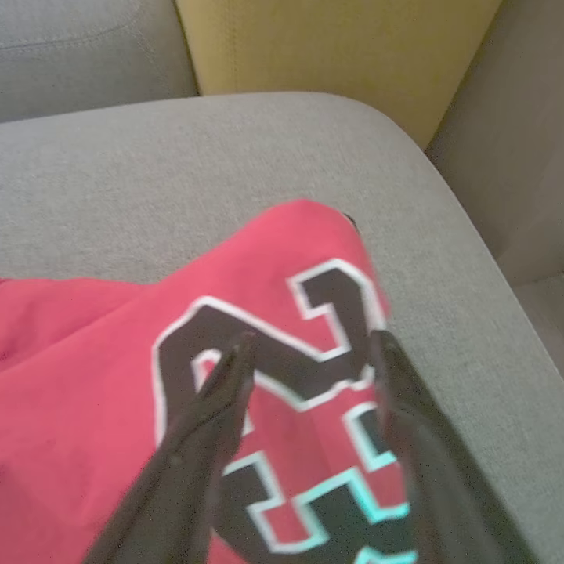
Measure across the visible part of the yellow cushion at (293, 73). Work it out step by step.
Physical size ~ 29.0 cm
Edges: (196, 73), (463, 73)
Apparent size = 463 - 196 = 267 px
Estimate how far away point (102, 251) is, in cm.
20.6
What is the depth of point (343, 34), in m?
0.340
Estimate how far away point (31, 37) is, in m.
0.340
